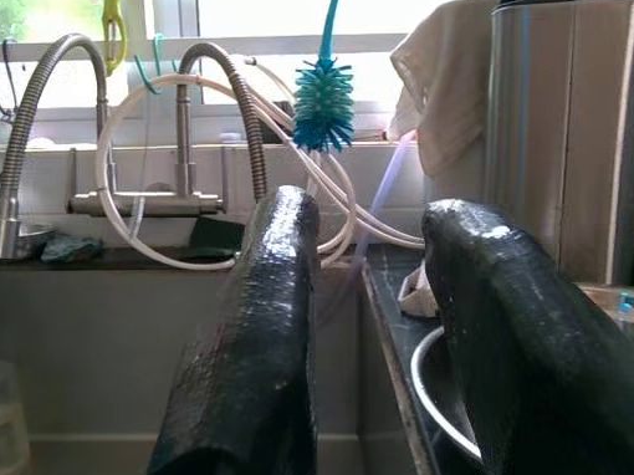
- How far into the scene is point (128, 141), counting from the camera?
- approximately 61.4 cm
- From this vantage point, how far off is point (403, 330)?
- approximately 37.0 cm
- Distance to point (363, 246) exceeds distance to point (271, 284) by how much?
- approximately 49.1 cm
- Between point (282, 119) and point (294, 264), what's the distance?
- approximately 44.7 cm
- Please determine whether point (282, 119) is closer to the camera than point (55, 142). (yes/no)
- yes
